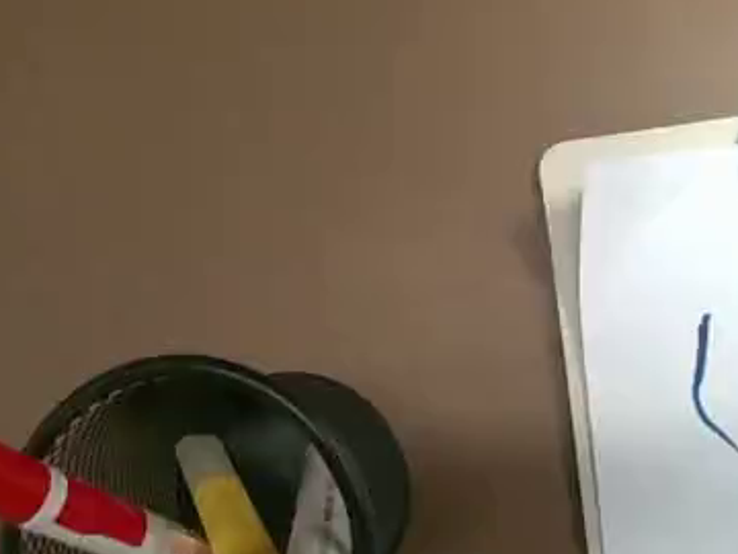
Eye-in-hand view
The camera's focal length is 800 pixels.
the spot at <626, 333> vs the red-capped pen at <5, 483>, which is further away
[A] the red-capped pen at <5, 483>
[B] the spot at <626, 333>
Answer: B
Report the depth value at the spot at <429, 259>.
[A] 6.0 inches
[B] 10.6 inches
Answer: B
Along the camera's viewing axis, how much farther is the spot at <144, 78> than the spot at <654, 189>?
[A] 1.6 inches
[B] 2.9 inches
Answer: A
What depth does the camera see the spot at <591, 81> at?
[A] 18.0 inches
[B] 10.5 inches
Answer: B
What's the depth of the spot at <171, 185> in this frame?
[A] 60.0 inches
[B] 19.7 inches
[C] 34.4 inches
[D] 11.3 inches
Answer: D
